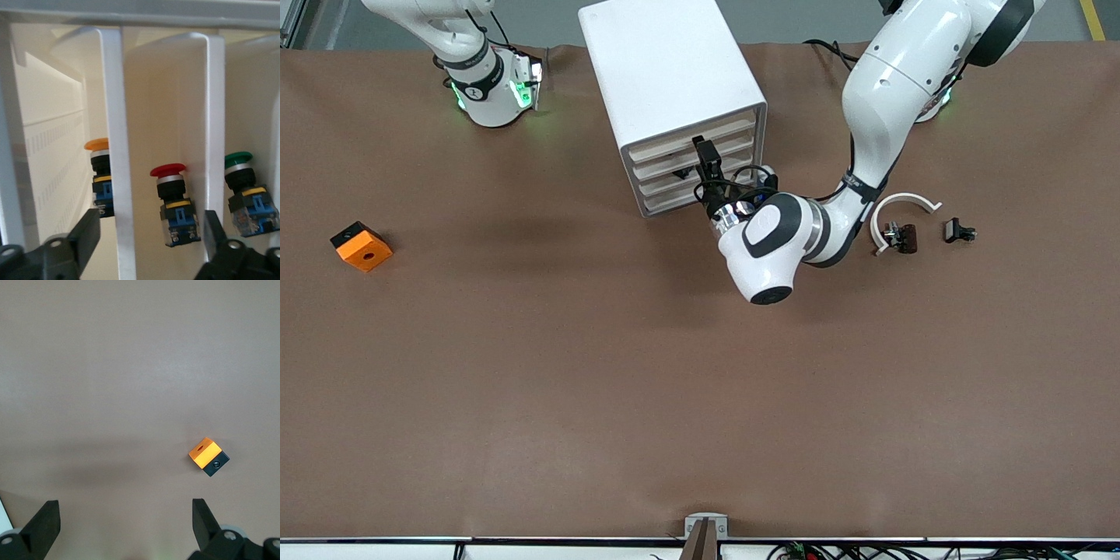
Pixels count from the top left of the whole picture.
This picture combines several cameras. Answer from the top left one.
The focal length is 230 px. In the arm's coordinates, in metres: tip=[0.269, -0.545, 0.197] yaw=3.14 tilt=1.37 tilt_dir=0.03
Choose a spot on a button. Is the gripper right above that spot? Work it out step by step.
Button: pixel (100, 179)
Spot straight below the gripper: (150, 226)
Offset right in the image ≈ -0.065 m
Offset up in the image ≈ 0.019 m
Image right, in the arm's axes = (cos(yaw), sin(yaw)) = (cos(3.14), sin(3.14)) = (-1.000, 0.002)
Image up, in the arm's axes = (-sin(yaw), cos(yaw)) = (-0.002, -1.000)
Move = offset right * image right + offset up * image up = -0.065 * (-1.000, 0.002) + 0.019 * (-0.002, -1.000) = (0.065, -0.019) m
Target = tip + move = (0.269, -0.545) + (0.065, -0.019) = (0.334, -0.564) m
Length of the move = sqrt(0.065^2 + (-0.019)^2) = 0.068 m
Lined up (within 0.02 m)? 0.068 >= 0.02, so no
